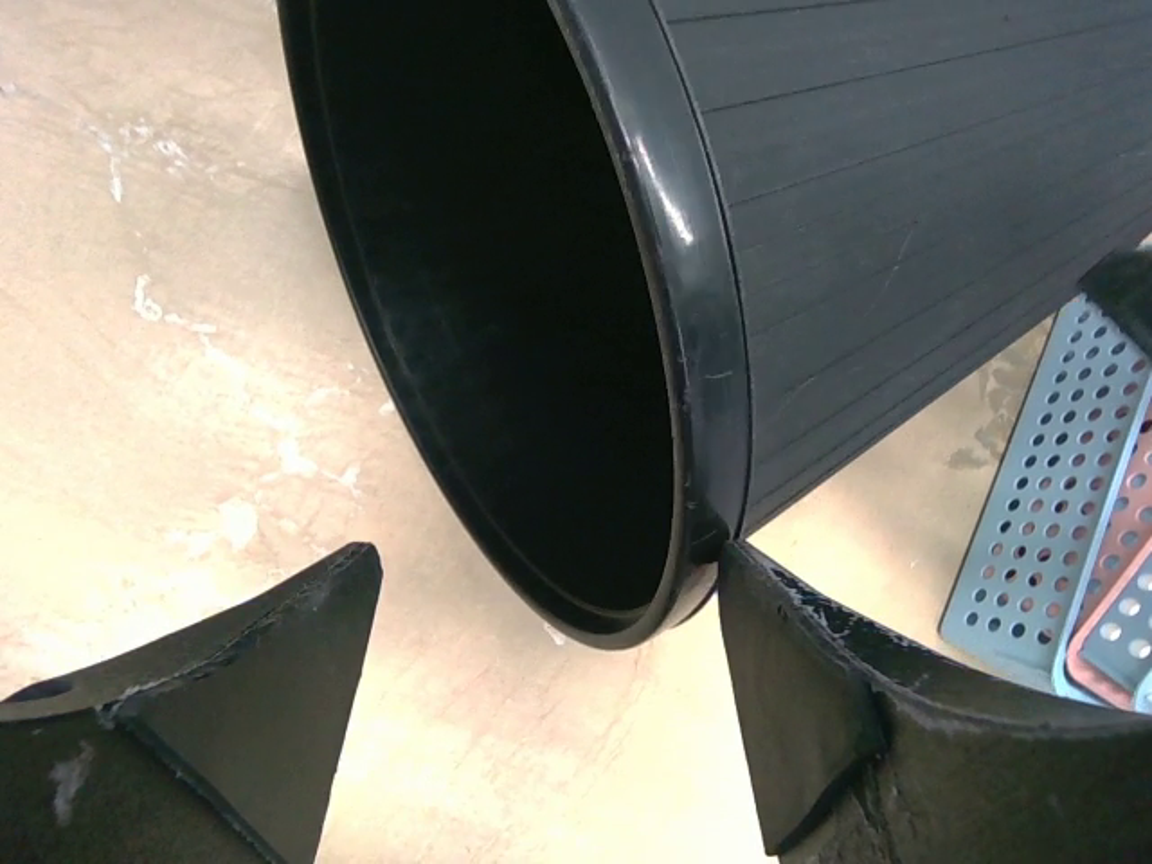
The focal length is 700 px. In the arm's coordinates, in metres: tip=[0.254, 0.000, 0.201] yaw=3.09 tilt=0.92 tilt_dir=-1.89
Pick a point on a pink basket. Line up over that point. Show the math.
Pink basket: at (1097, 652)
Where the gripper would land: (429, 509)
Offset right in the image ≈ 0.307 m
Offset up in the image ≈ -0.069 m
Image right, in the arm's axes = (cos(yaw), sin(yaw)) = (cos(3.09), sin(3.09)) = (-0.999, 0.052)
Image up, in the arm's axes = (-sin(yaw), cos(yaw)) = (-0.052, -0.999)
Move = offset right × image right + offset up × image up = 0.307 × (-0.999, 0.052) + (-0.069) × (-0.052, -0.999) = (-0.303, 0.085) m
Goal = tip + move = (0.254, 0.000) + (-0.303, 0.085) = (-0.049, 0.085) m
Distance to move = √((-0.303)² + 0.085²) = 0.315 m
Already lined up (within 0.02 m)? 0.315 ≥ 0.02, so no
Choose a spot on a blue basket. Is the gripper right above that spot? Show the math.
Blue basket: at (1044, 504)
Where the gripper would land: (429, 509)
Offset right in the image ≈ 0.338 m
Offset up in the image ≈ -0.001 m
Image right, in the arm's axes = (cos(yaw), sin(yaw)) = (cos(3.09), sin(3.09)) = (-0.999, 0.052)
Image up, in the arm's axes = (-sin(yaw), cos(yaw)) = (-0.052, -0.999)
Move = offset right × image right + offset up × image up = 0.338 × (-0.999, 0.052) + (-0.001) × (-0.052, -0.999) = (-0.338, 0.019) m
Goal = tip + move = (0.254, 0.000) + (-0.338, 0.019) = (-0.084, 0.019) m
Distance to move = √((-0.338)² + 0.019²) = 0.339 m
Lined up (within 0.02 m)? 0.339 ≥ 0.02, so no
